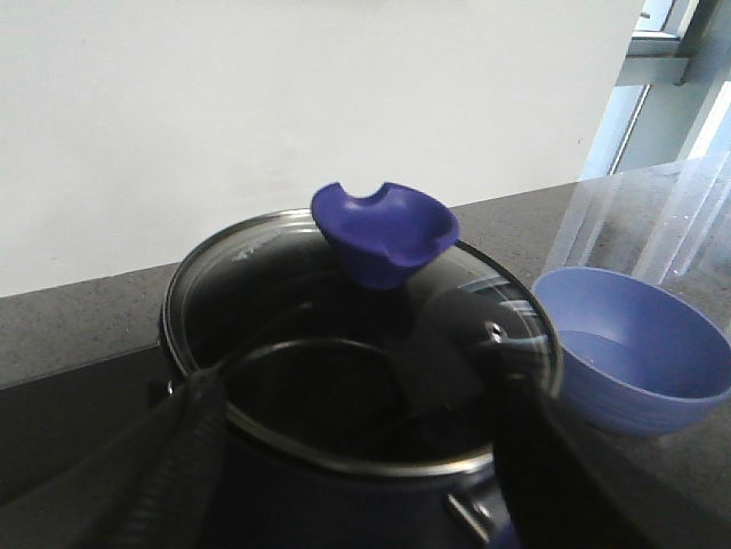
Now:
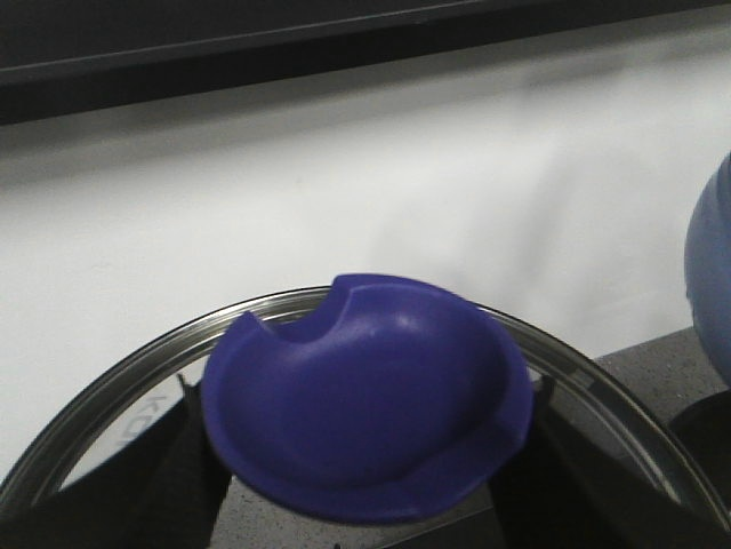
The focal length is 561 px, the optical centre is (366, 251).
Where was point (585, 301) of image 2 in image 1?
[246, 180]
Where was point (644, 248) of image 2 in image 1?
[304, 137]
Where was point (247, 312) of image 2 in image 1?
moved
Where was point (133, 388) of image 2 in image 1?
moved
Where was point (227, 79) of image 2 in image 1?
out of view
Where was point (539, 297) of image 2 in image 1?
[196, 168]
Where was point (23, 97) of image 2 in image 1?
out of view
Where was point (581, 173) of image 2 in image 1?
[238, 40]
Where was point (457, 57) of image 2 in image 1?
out of view
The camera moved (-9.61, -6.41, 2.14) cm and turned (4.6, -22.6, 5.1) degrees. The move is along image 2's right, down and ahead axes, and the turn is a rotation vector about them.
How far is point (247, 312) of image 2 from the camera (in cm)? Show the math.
In image 1: it moved, so can't triangulate
Depth ≈ 11.1 cm
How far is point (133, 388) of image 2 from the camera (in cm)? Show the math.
In image 1: it moved, so can't triangulate
Depth ≈ 16.6 cm
